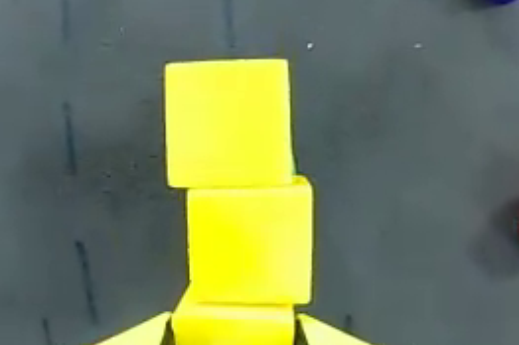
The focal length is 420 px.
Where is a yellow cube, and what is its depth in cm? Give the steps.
Location: (227, 115)
Opposite edges: (225, 60), (231, 186)
Span in the image = √((231 - 225)² + (186 - 60)²) = 126 px
Actual span ≈ 2.9 cm
Distance = focal length · actual span / span in the image = 420 · 2.9 / 126 = 9.7 cm
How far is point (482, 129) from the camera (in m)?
0.173
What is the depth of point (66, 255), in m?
0.198
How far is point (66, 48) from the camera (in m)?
0.191
